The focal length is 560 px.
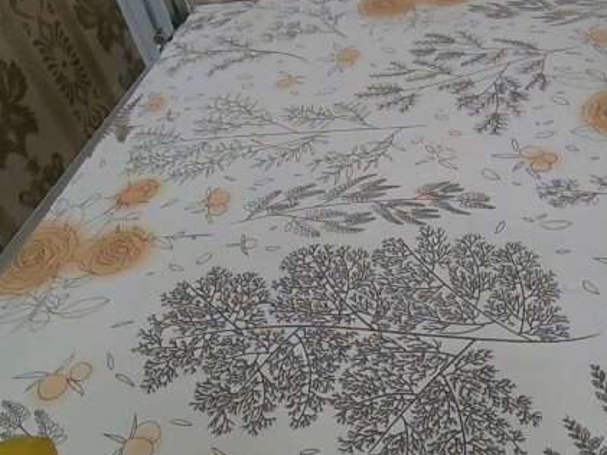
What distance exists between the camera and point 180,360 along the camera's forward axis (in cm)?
20.5

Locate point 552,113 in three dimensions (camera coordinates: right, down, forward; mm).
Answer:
(118, -54, 263)

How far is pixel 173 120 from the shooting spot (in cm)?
32.4

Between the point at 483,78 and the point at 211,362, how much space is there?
20.2 cm

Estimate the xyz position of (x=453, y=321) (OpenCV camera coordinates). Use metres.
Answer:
(0.052, 0.033, 0.193)

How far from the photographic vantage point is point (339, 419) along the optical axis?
0.576 ft

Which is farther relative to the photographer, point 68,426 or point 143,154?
point 143,154

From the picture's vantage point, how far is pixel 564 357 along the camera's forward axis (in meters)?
0.175

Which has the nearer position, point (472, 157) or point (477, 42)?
point (472, 157)

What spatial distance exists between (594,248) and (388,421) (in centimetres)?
10.2

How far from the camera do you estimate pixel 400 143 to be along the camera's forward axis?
0.881 ft

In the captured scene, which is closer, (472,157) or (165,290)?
(165,290)

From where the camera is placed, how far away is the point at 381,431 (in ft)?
0.558

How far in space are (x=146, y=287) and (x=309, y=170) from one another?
9.2 cm

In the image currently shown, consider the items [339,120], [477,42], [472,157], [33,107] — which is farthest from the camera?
[33,107]

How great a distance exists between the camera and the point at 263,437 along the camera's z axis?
0.579ft

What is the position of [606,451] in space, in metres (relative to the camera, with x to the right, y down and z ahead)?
(0.086, 0.064, 0.152)

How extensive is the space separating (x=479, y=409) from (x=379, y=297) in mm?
55

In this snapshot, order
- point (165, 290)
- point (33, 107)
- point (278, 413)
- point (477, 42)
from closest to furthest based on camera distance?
point (278, 413), point (165, 290), point (477, 42), point (33, 107)

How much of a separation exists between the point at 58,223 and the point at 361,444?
0.188 meters

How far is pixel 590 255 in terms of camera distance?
0.659 ft

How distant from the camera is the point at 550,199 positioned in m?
0.224

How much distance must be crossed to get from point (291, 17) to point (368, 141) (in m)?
0.158
